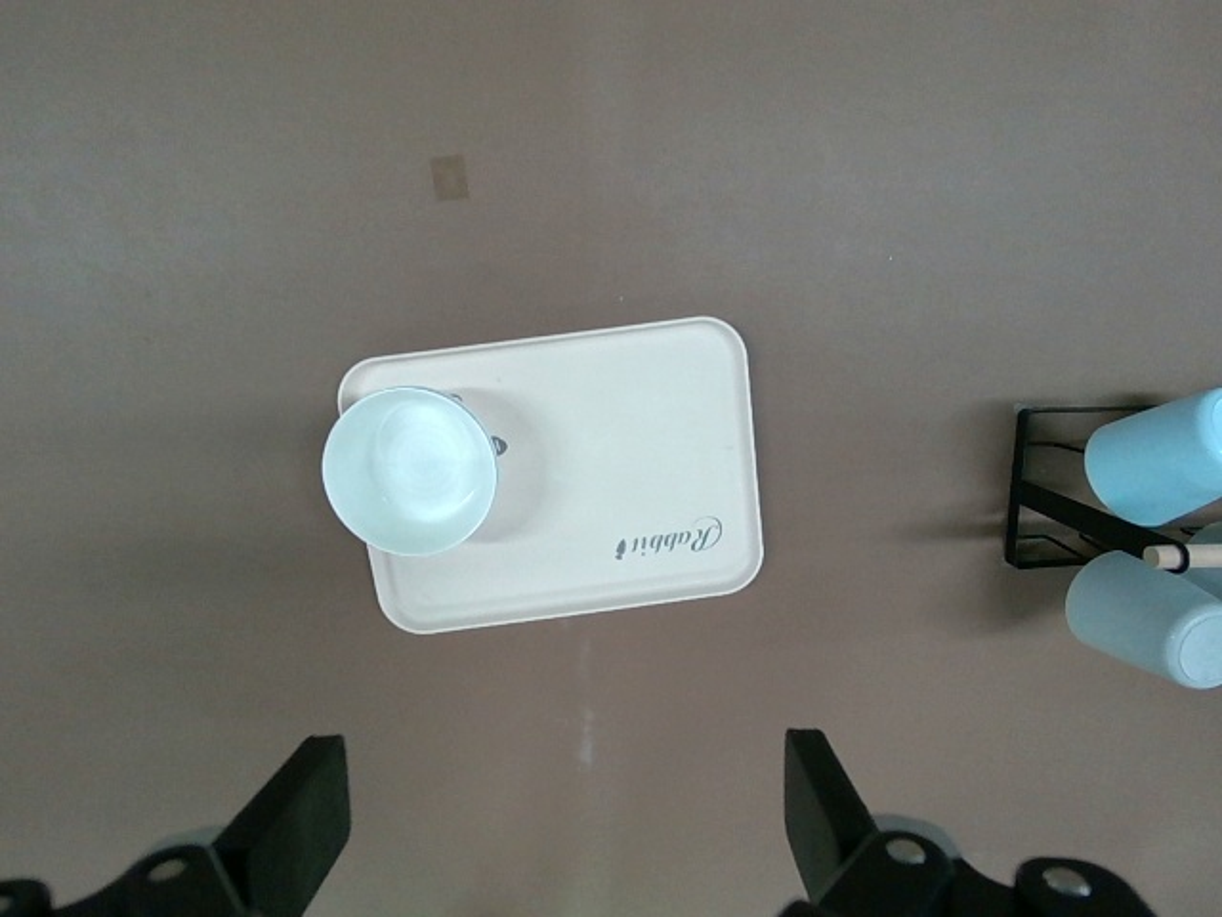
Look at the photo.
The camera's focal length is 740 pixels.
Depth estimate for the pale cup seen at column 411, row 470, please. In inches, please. Somewhere near 21.8 inches.
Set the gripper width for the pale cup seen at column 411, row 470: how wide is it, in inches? 4.7 inches
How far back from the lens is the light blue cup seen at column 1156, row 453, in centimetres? Roughly 45.4 centimetres from the viewpoint.
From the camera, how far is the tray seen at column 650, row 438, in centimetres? Roughly 57.1 centimetres from the viewpoint.
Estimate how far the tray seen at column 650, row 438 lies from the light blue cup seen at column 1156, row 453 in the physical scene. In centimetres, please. Roughly 33.0 centimetres.
